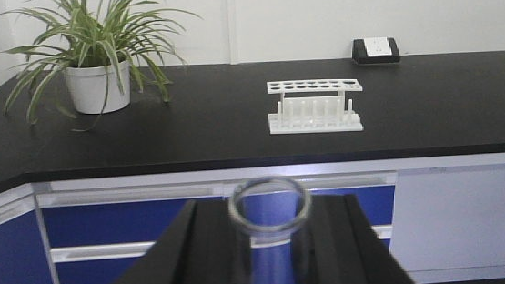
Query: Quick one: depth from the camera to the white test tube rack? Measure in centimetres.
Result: approximately 107.7 centimetres
